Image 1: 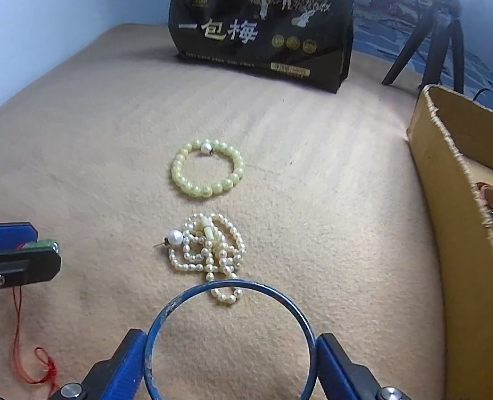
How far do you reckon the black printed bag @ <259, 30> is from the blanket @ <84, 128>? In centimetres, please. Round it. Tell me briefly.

Roughly 23 cm.

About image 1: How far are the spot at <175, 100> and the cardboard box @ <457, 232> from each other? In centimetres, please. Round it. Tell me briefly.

Looks like 28 cm.

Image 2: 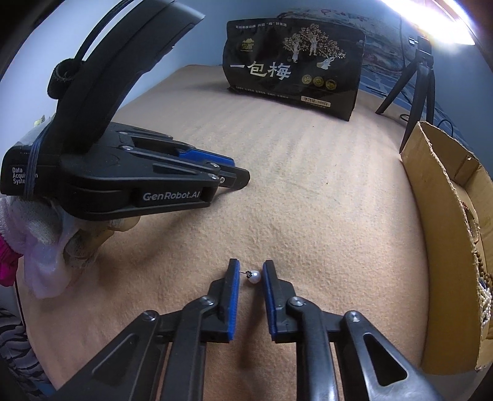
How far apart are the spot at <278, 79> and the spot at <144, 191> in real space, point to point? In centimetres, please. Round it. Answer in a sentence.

That's roughly 29 cm.

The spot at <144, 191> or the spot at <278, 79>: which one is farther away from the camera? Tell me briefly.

the spot at <278, 79>

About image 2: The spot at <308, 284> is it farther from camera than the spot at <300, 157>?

No

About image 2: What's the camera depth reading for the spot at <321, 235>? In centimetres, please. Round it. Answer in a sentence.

The spot at <321, 235> sits about 14 cm away.

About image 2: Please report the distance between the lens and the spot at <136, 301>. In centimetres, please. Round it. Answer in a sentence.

That's 12 cm.

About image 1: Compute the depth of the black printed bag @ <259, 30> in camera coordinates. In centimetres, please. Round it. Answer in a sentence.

It's about 31 cm away.

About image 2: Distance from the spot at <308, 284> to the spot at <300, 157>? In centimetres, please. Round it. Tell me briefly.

Straight line: 13 cm.

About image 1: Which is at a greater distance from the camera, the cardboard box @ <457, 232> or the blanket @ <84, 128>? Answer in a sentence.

It's the blanket.

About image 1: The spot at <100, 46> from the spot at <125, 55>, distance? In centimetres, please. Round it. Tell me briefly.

Roughly 13 cm in a straight line.

